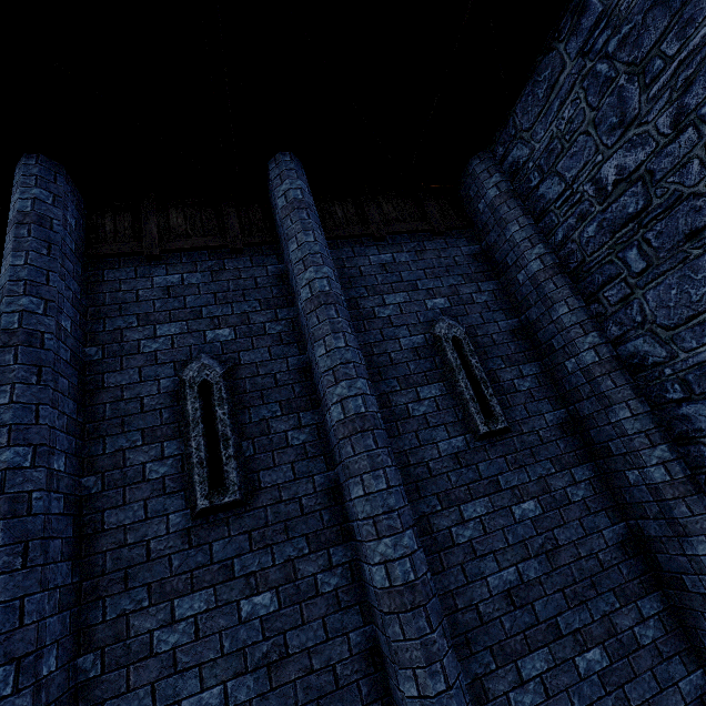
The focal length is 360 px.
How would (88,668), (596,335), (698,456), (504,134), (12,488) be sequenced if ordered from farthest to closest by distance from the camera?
(504,134)
(596,335)
(698,456)
(88,668)
(12,488)

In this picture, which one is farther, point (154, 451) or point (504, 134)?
point (504, 134)

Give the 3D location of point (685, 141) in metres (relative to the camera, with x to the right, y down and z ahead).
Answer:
(3.33, -2.12, 3.56)

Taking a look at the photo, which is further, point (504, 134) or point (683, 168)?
point (504, 134)

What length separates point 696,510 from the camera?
3825mm

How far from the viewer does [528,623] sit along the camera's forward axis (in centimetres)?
376

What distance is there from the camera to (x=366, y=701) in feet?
10.7

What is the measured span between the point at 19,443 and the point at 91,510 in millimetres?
983

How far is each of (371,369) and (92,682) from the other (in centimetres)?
393

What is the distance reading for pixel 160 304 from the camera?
459 centimetres

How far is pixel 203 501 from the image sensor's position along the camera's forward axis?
362cm

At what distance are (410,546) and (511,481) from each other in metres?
1.95

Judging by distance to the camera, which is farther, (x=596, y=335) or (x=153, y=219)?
(x=153, y=219)

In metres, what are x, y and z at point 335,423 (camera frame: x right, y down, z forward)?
(-0.18, 0.72, 3.64)

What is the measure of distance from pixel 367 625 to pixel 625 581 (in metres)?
3.09

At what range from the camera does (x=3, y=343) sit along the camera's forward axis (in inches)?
128

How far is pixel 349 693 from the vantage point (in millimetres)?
3249

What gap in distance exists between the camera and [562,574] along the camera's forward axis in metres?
4.04

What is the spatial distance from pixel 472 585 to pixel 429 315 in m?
3.40

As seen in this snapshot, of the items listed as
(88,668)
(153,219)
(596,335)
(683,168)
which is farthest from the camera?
(153,219)

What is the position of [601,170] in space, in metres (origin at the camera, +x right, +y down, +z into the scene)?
(3.06, -2.25, 4.38)

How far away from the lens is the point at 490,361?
16.9 ft

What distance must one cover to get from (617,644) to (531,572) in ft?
3.61
